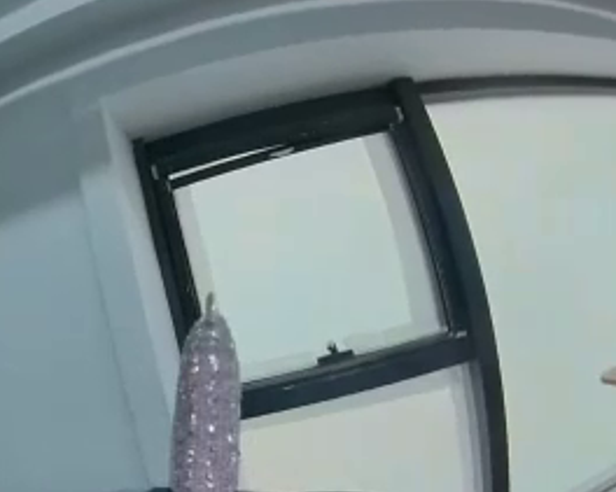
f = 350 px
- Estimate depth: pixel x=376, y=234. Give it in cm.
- Approximately 122.8 cm.
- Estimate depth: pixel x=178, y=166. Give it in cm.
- Approximately 109.6 cm.
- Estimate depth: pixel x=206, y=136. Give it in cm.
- Approximately 114.4 cm.
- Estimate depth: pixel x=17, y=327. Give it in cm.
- Approximately 66.3 cm.
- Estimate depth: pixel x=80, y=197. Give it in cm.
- Approximately 75.8 cm.
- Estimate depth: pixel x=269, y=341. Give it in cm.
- Approximately 110.5 cm.
